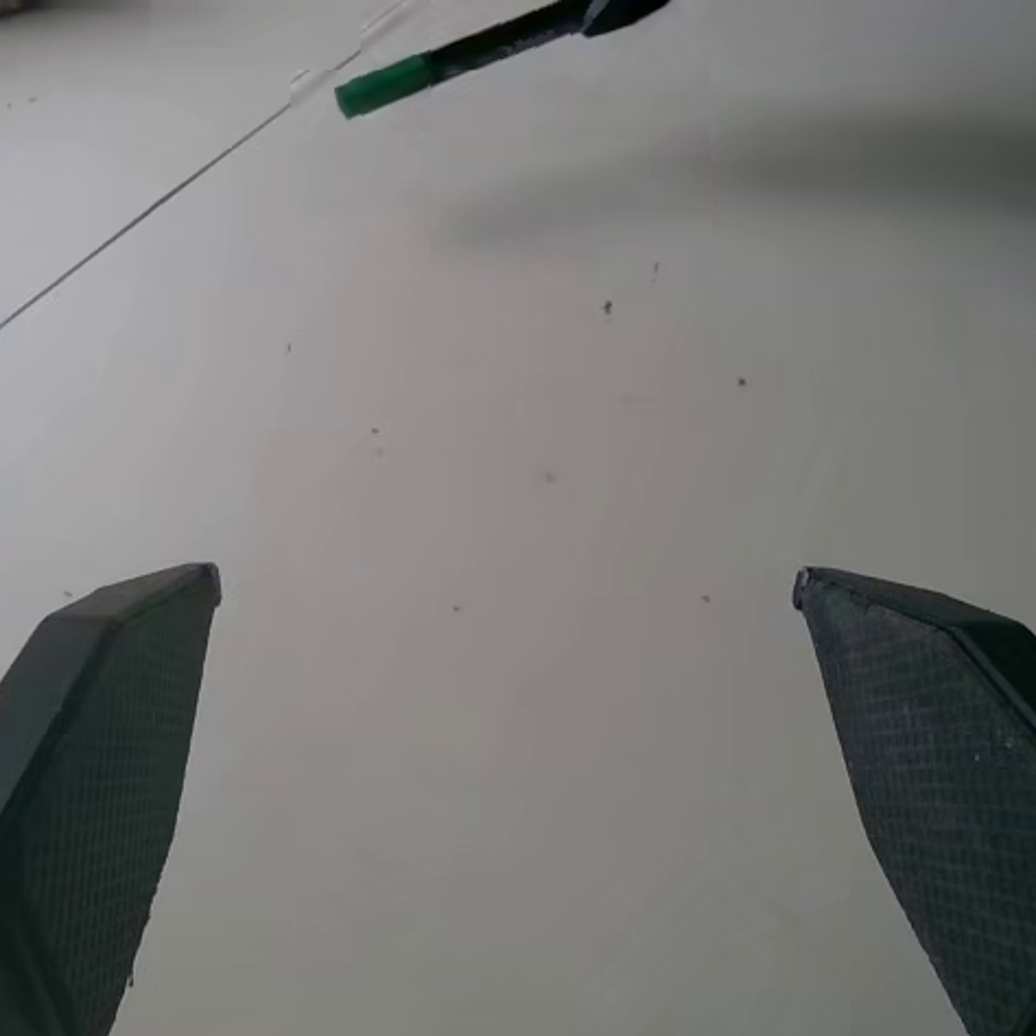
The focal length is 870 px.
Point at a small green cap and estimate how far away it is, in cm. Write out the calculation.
Position in the image: (398, 81)
Endpoints: (338, 105), (431, 67)
Size in pixels = √((431 − 338)² + (105 − 67)²) = 100 px
Actual size ≈ 3.2 cm
Distance from the camera = focal length × actual size ÷ size in pixels = 870 × 3.2 ÷ 100 = 27.8 cm
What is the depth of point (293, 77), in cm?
37.3
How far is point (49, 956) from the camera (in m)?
0.062
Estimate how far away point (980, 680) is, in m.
0.071
